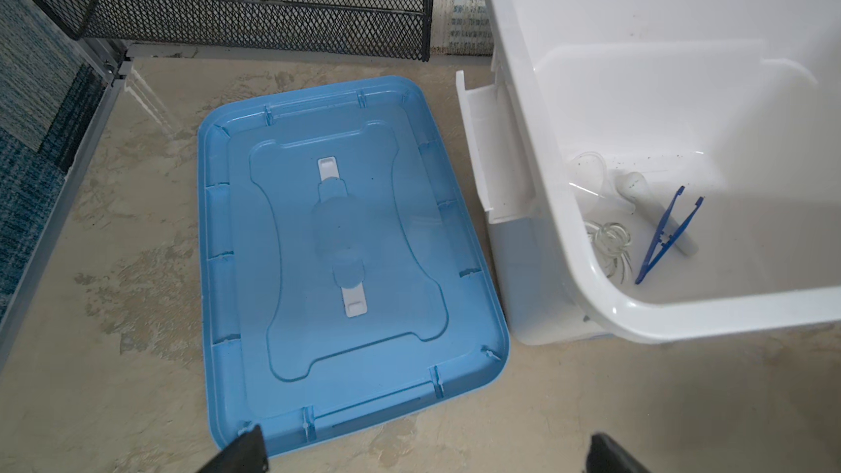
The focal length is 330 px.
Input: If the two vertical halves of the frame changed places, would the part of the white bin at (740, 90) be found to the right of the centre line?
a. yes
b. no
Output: b.
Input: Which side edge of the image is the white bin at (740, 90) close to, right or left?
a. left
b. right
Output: b.
